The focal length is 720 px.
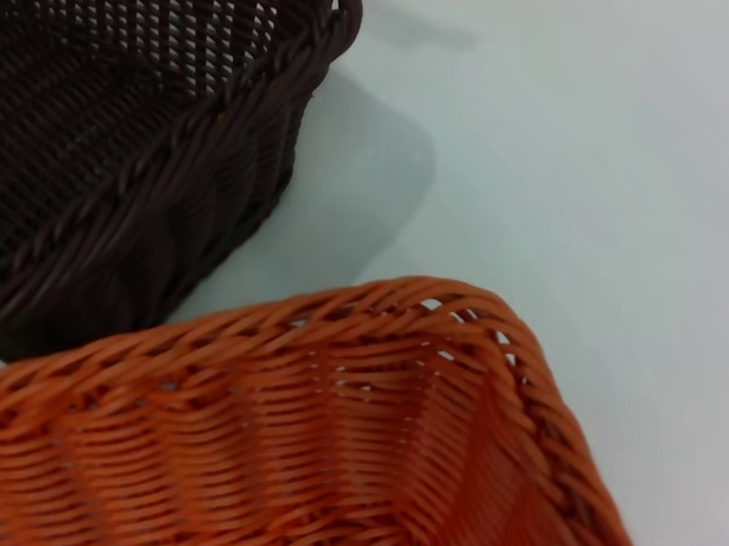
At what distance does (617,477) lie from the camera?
26.3 cm

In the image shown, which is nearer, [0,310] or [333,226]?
[0,310]

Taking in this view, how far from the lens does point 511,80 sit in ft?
1.238

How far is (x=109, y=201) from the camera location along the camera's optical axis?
214 mm

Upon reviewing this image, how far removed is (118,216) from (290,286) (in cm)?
10.9

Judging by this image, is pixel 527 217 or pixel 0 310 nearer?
pixel 0 310

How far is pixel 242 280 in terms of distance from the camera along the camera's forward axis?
312 mm

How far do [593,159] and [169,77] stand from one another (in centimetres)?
21.2

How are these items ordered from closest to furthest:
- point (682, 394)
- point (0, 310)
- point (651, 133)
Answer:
point (0, 310), point (682, 394), point (651, 133)

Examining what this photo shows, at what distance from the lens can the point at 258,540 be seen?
0.233m

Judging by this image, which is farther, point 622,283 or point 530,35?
point 530,35

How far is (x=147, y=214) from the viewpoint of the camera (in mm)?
218

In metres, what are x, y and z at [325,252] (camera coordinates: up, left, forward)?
(0.009, 0.017, 0.319)

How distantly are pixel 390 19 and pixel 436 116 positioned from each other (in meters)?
0.078

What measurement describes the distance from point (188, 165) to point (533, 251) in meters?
0.162

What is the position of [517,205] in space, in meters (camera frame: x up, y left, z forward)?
(0.031, -0.071, 0.332)

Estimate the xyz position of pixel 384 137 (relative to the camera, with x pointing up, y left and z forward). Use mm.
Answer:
(67, -10, 356)

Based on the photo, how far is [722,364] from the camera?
0.286m

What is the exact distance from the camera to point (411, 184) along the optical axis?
1.114 ft

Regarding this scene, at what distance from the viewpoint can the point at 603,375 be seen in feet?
0.934

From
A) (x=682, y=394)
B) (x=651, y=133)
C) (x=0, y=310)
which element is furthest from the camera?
(x=651, y=133)

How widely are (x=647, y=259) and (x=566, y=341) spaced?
5.7cm

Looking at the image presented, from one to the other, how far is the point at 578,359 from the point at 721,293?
0.071 metres
